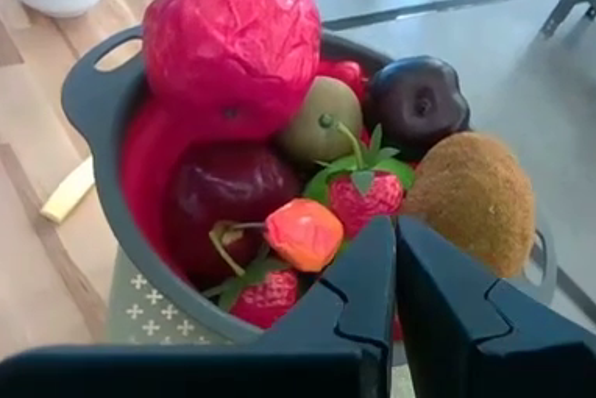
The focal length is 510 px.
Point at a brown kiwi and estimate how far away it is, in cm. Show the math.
Pixel: (471, 197)
Endpoints: (424, 159), (534, 230)
Span in the image = √((534 - 424)² + (230 - 159)²) = 131 px
True span ≈ 5.5 cm
Distance = focal length × true span / span in the image = 510 × 5.5 / 131 = 21.4 cm
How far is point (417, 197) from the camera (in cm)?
21.4
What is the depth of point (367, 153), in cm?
22.7
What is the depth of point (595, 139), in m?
2.381
